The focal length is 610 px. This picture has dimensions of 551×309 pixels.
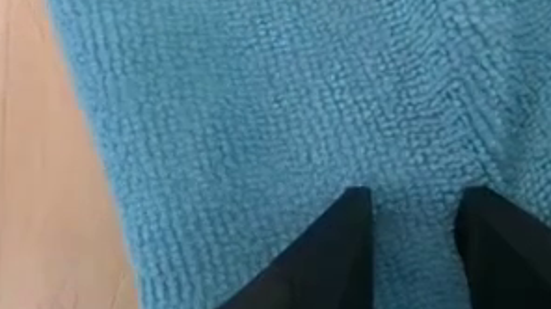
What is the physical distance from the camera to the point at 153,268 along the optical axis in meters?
0.110

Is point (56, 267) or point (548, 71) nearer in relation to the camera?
point (548, 71)

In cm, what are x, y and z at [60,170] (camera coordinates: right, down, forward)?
(-3.9, 0.3, 12.1)

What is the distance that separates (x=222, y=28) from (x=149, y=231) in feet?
0.125

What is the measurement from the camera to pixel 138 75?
11.4 centimetres

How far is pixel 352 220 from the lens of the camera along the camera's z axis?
0.088 m

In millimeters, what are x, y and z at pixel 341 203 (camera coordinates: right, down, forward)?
(11, 8, 96)

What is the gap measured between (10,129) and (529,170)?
9.8 centimetres

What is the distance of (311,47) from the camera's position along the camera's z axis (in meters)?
0.107

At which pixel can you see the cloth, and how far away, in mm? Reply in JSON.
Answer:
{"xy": [414, 4], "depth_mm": 102}

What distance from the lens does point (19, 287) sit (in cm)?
12.3

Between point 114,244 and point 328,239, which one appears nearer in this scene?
point 328,239

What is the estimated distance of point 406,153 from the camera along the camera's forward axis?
0.326 feet

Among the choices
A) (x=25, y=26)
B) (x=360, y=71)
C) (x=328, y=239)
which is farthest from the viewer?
(x=25, y=26)

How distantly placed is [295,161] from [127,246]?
33mm

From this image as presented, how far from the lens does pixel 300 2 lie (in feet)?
0.356

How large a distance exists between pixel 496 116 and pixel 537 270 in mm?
33

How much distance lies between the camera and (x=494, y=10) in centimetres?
9.7
